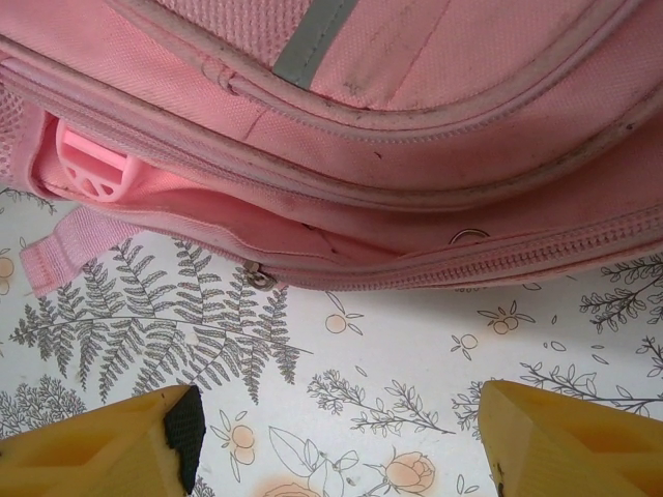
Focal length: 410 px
Prompt: Would lining up on the metal zip slider mean heading right? Answer in JSON.
Response: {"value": false}

Prompt: how far in front of the tool tip is the backpack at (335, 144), along the approach
Report lengths in centimetres. Answer in JSON.
Response: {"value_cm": 4.7}

Prompt: Distance and direction, both horizontal and vertical, from the gripper's aim to the backpack (centimetres)? Answer in JSON. Use signs: + is right and down.
Response: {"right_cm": -0.1, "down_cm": -5.0}

Prompt: What's the remaining forward stroke to the metal zip slider (centimetres)? Answer in JSON.
Response: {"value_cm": 7.6}

